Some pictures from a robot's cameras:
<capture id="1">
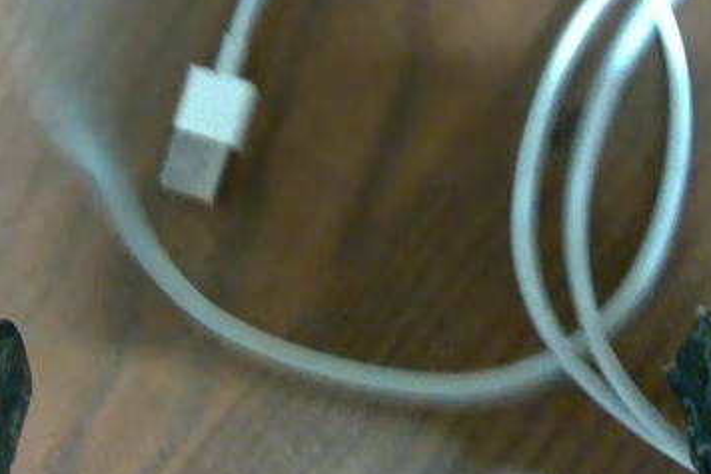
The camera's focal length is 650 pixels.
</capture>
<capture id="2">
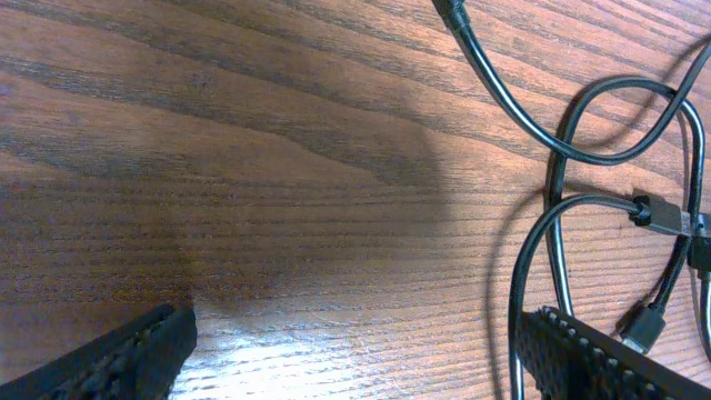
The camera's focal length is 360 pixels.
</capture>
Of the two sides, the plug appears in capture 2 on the right.
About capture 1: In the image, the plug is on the left.
